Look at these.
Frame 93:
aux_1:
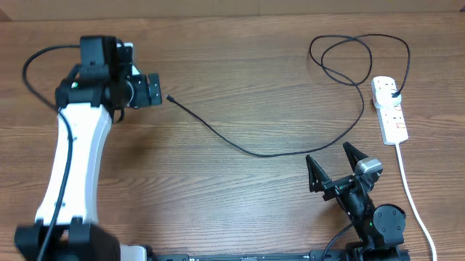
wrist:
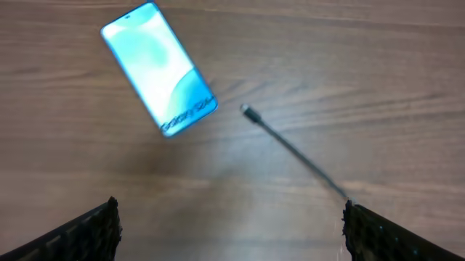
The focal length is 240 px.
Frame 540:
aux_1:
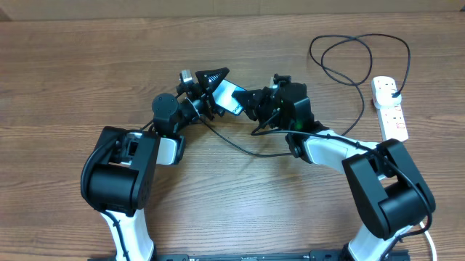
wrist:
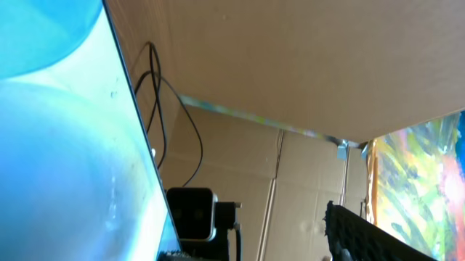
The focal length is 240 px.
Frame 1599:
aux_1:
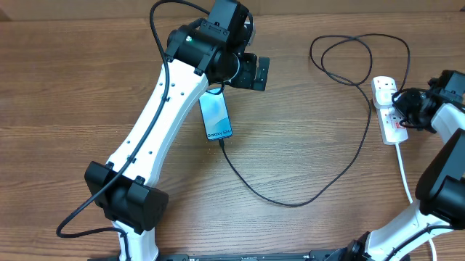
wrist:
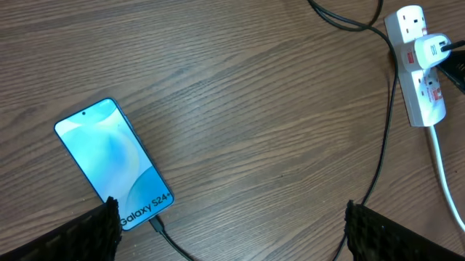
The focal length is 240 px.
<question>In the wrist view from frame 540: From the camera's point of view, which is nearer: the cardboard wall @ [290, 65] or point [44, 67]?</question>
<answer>point [44, 67]</answer>
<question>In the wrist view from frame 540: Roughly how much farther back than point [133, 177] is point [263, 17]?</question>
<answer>0.366 metres</answer>
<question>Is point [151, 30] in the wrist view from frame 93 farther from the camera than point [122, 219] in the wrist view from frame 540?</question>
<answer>yep</answer>
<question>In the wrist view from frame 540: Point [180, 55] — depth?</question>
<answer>0.617 metres</answer>
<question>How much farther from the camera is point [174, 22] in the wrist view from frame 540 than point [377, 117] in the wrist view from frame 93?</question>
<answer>0.186 metres</answer>
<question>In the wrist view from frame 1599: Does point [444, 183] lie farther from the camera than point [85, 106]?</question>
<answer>yep</answer>
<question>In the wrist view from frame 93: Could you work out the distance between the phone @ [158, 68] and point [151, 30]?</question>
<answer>0.047 metres</answer>
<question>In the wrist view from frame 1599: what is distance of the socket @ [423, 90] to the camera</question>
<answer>0.399 metres</answer>
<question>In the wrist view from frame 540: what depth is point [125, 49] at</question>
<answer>0.315 metres</answer>
